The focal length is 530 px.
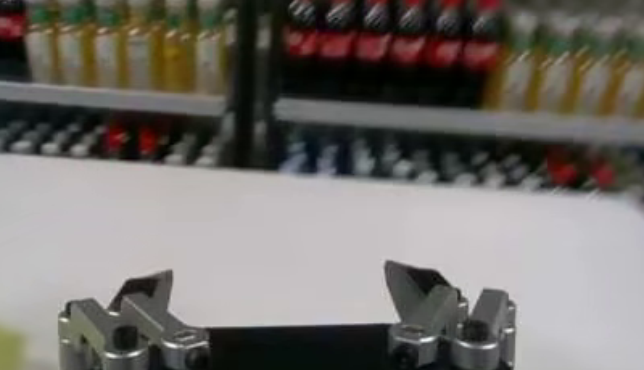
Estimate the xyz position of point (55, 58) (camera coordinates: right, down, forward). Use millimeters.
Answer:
(-566, -268, 1056)

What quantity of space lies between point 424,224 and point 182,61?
0.728m

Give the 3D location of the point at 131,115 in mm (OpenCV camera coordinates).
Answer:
(-463, -169, 1230)

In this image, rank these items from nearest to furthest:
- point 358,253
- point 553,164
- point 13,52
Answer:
point 358,253, point 13,52, point 553,164

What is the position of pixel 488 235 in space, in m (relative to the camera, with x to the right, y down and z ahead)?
(0.158, 0.048, 0.526)

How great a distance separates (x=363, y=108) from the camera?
1.073m

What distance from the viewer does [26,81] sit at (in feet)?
3.506

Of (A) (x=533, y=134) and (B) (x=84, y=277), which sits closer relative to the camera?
(B) (x=84, y=277)

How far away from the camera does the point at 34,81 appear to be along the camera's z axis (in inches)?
42.14

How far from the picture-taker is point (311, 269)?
44.9 centimetres

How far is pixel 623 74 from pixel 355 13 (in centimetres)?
53.5

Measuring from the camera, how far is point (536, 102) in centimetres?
110.0

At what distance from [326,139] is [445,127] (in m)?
0.320

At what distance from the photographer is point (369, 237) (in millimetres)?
502

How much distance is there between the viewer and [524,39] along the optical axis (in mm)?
1052

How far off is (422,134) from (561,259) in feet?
2.833

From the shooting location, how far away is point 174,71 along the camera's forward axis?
1.079 m

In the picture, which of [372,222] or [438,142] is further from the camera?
[438,142]

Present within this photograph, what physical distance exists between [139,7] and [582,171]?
995mm

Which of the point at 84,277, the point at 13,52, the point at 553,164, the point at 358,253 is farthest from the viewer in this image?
the point at 553,164

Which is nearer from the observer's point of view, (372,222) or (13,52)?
(372,222)

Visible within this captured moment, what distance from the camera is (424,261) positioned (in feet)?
1.559

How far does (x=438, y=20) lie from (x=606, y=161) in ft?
1.684
